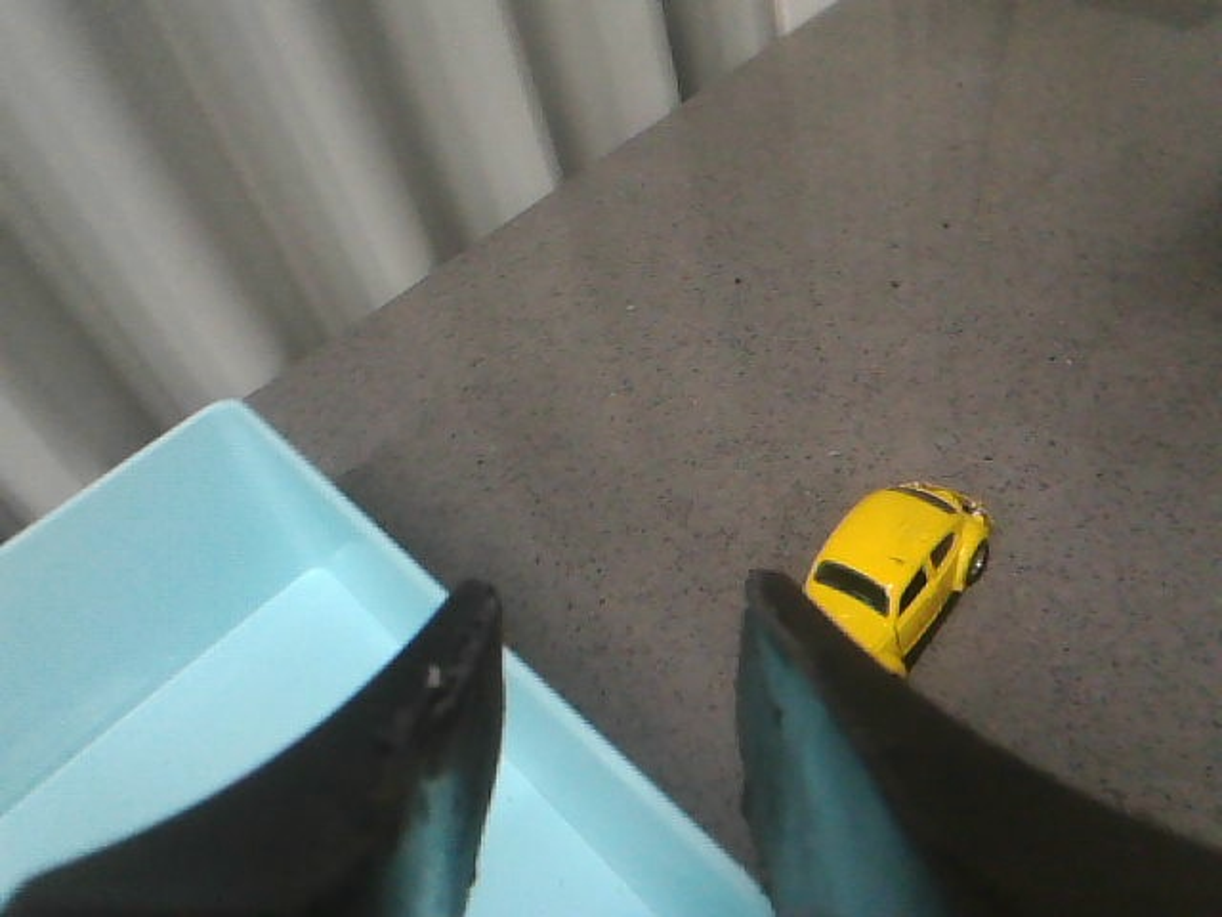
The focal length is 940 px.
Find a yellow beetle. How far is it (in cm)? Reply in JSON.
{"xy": [909, 545], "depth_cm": 34.6}
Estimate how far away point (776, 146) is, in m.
0.680
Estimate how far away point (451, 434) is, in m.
0.519
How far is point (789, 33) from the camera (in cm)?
82.6
